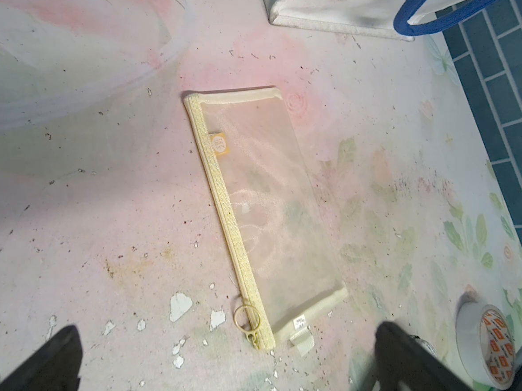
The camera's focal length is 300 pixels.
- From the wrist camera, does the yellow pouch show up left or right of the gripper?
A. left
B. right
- B
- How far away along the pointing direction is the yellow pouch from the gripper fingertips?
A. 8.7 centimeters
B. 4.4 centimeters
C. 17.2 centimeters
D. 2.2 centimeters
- C
